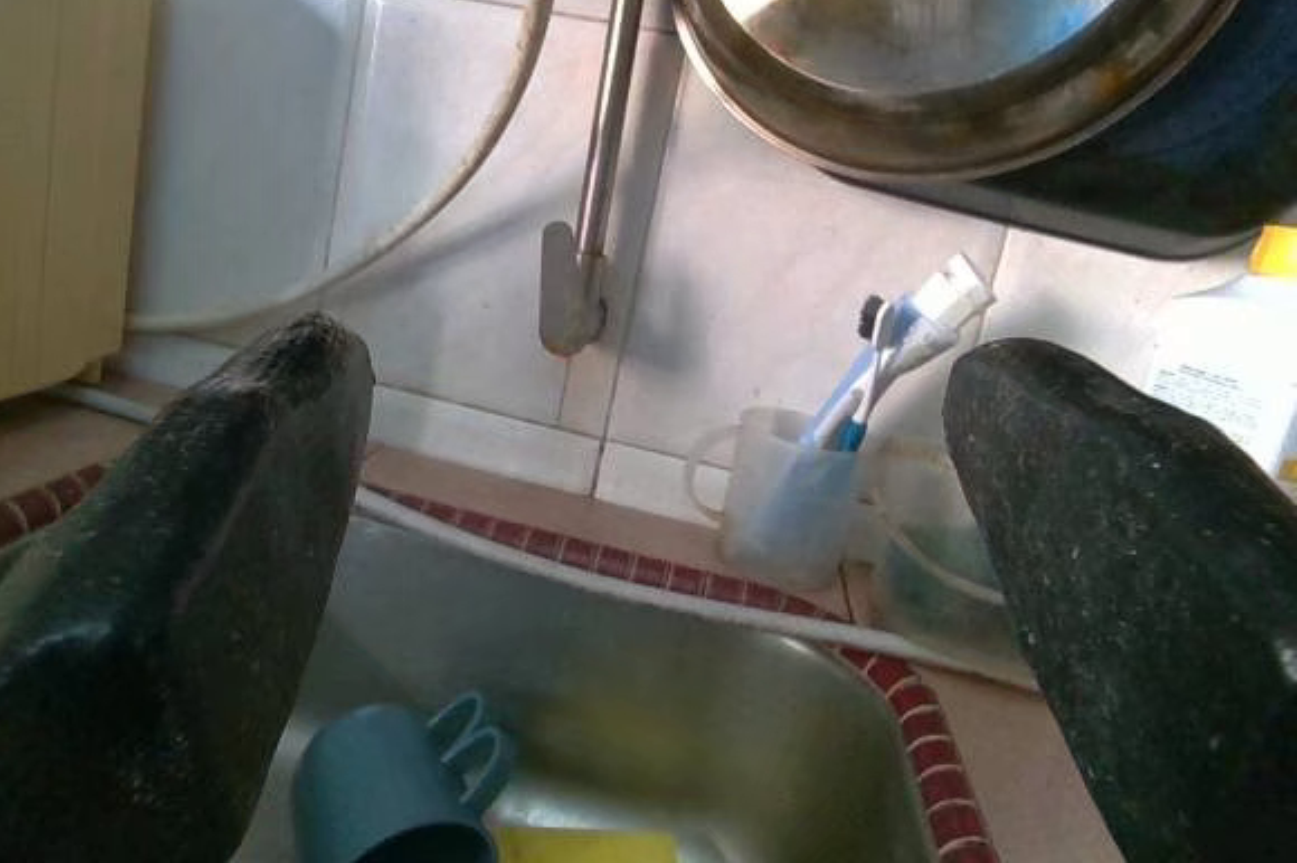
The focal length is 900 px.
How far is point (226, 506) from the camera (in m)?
0.063
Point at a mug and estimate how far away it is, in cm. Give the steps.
Pixel: (394, 785)
Edges: (296, 776), (506, 776)
Apparent span = 506 - 296 = 210 px
Actual span ≈ 10.0 cm
Depth = focal length × actual span / apparent span = 900 × 10.0 / 210 = 42.9 cm
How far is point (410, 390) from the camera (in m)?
0.561
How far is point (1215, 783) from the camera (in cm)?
6.2
